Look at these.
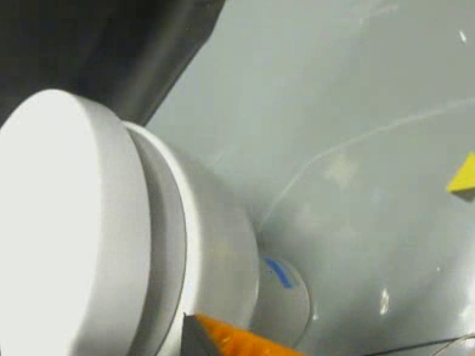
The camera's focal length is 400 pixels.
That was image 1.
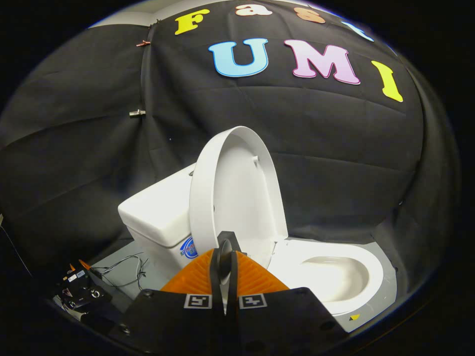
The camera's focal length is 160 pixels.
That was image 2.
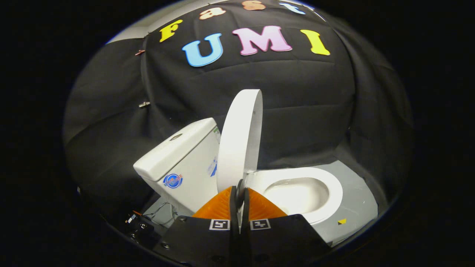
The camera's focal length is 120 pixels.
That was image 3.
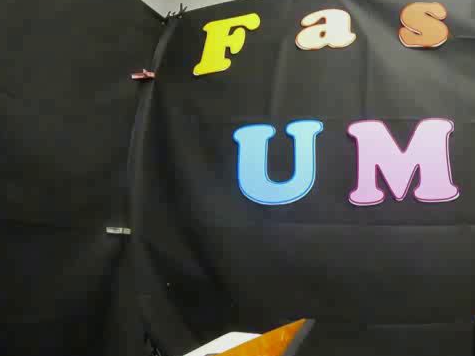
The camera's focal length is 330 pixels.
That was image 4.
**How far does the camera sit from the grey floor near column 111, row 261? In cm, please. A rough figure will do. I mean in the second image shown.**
65 centimetres or so.

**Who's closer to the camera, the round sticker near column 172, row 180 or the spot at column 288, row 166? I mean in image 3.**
The round sticker near column 172, row 180 is nearer.

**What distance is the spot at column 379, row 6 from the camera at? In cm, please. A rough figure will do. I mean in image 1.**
It's roughly 66 centimetres from the lens.

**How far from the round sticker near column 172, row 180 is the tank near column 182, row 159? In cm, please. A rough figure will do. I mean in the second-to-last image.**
Roughly 7 centimetres in a straight line.

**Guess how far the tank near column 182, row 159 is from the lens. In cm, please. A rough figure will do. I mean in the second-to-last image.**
It's roughly 29 centimetres from the lens.

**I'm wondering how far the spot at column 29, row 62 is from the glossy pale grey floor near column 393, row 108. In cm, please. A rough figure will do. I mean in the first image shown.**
It's about 75 centimetres.

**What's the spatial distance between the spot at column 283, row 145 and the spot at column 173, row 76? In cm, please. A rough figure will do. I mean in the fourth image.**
About 72 centimetres.

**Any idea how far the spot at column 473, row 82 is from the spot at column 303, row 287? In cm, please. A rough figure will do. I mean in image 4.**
110 centimetres or so.

